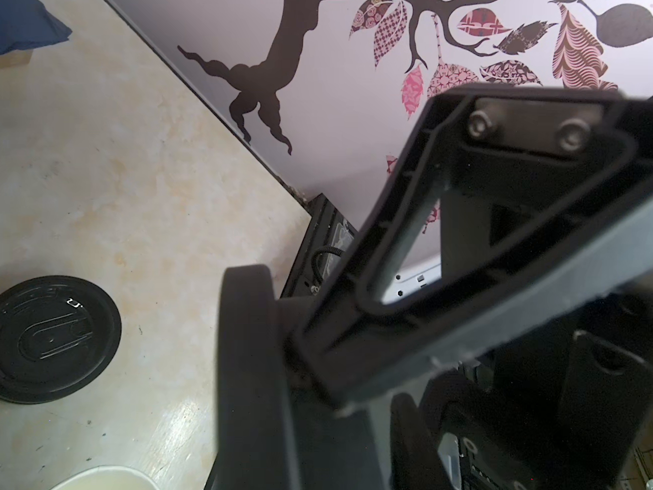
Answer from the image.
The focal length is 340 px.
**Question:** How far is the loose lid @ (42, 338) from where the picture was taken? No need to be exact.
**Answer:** 29 cm.

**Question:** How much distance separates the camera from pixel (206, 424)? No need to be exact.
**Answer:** 38 cm.

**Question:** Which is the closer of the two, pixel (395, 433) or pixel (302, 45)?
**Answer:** Pixel (395, 433).

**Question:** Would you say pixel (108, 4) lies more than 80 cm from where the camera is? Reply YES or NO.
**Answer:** NO.

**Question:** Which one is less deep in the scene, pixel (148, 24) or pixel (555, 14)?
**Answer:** Pixel (555, 14).

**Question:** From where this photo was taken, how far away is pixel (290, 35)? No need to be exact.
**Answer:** 55 cm.

